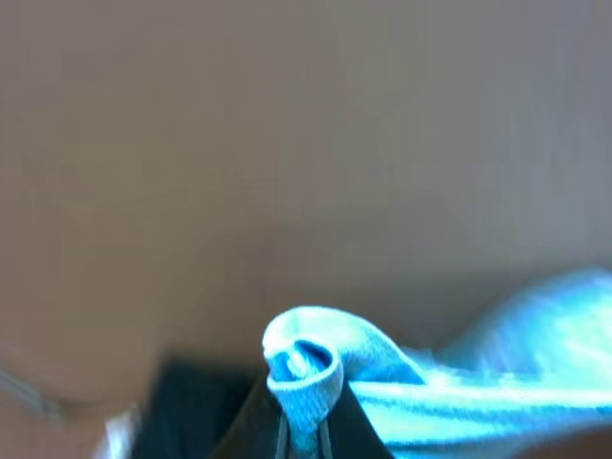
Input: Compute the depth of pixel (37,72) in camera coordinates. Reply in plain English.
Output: Its depth is about 29.2 cm.
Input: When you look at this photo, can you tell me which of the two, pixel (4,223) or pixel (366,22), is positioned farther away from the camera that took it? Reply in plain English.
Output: Pixel (4,223), it's more distant.
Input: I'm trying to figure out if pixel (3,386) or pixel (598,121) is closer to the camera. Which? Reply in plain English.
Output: The closer one is pixel (598,121).
